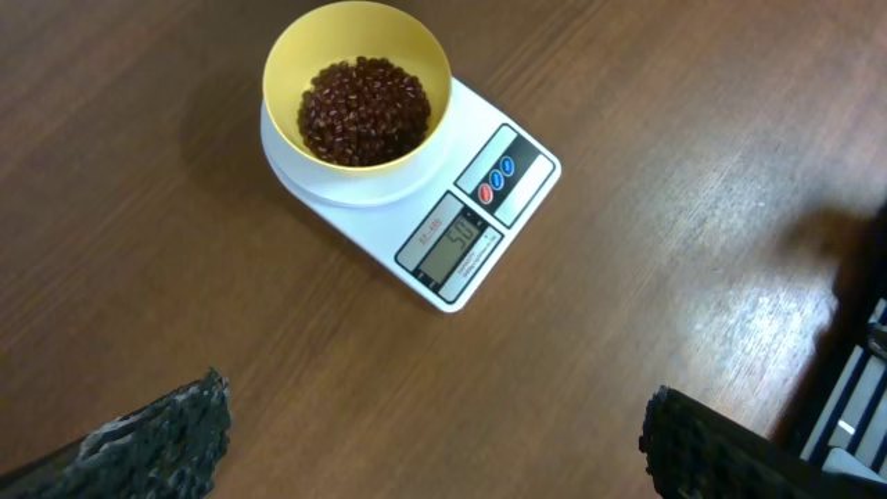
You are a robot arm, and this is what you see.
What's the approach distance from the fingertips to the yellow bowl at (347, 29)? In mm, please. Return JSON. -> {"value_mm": 280}
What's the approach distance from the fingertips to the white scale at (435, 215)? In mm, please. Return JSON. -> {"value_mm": 243}
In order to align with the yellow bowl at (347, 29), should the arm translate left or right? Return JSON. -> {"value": "left"}
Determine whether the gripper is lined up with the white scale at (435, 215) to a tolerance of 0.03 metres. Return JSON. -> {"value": false}
